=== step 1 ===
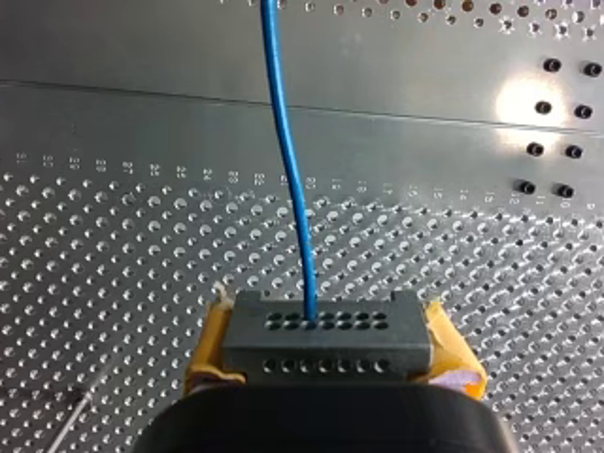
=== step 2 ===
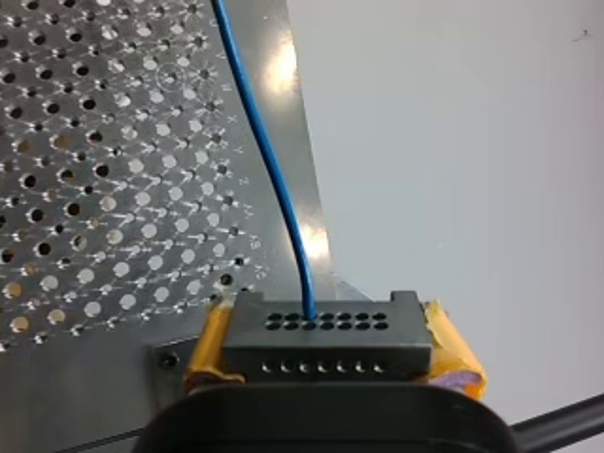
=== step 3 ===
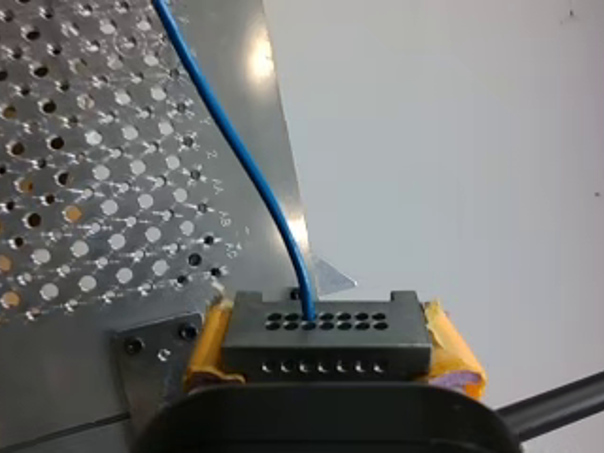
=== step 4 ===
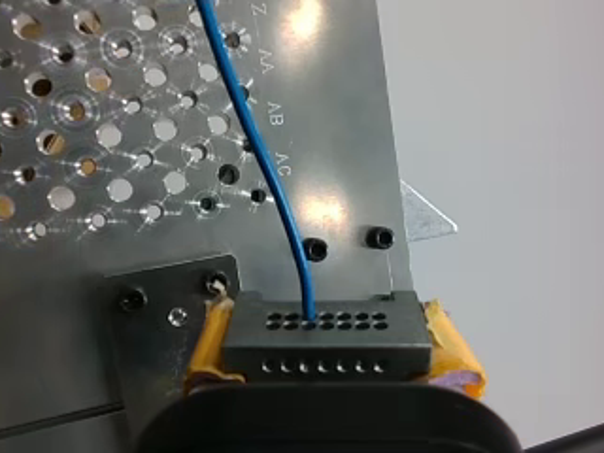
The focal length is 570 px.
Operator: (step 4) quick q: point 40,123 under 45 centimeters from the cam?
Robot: yes
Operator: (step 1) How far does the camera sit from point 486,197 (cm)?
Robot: It's 44.1 centimeters away.
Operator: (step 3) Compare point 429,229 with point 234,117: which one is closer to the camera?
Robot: Going with point 234,117.
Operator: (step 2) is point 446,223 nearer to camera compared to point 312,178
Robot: no
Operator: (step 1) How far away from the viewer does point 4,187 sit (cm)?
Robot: Depth: 44.5 centimeters.
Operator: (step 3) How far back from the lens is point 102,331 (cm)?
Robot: 32.6 centimeters.
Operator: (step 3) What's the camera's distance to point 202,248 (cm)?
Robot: Approximately 34.3 centimeters.
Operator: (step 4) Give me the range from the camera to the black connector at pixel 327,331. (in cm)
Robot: 11.1 centimeters or so.
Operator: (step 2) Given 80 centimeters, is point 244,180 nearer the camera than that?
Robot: yes
